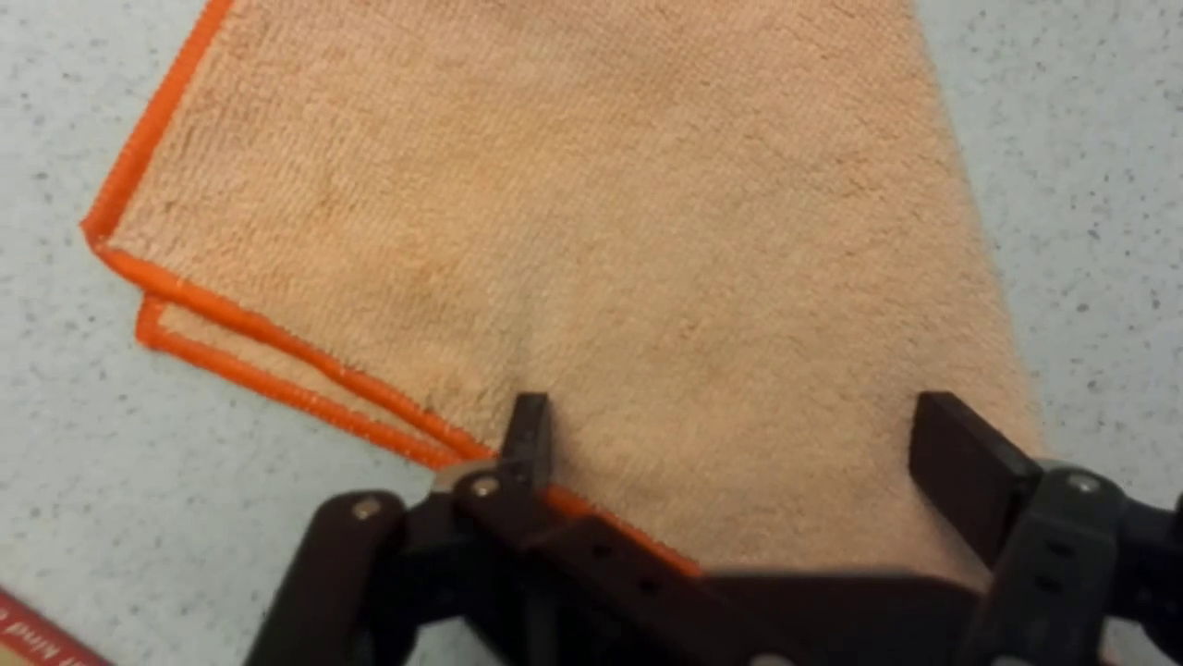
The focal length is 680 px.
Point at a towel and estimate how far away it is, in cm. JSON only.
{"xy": [457, 202], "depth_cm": 15.8}
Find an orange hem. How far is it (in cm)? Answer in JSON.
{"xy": [166, 288], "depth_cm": 15.9}
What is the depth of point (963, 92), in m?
0.16
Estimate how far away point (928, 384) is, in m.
0.16
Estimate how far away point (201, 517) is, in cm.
16.5
